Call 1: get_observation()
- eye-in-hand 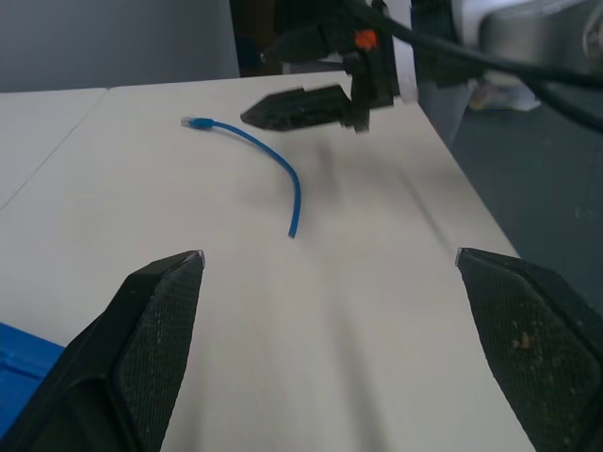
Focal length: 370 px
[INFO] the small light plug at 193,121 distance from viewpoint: 43.7 cm
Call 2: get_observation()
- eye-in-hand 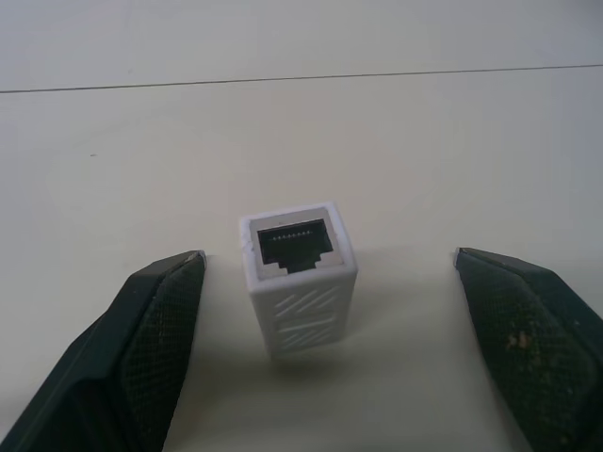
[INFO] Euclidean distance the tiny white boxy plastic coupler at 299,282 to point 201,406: 3.8 cm
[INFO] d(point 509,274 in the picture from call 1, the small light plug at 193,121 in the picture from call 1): 42.0 cm
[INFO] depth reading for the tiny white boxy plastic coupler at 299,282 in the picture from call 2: 7.3 cm
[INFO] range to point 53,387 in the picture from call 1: 5.5 cm
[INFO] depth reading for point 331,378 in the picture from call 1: 21.0 cm
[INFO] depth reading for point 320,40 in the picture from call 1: 22.0 cm
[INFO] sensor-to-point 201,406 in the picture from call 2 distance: 8.3 cm
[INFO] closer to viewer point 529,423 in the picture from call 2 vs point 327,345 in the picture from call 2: point 529,423 in the picture from call 2
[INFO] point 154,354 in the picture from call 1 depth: 6.9 cm
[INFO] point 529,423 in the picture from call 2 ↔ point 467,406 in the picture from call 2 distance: 1.6 cm
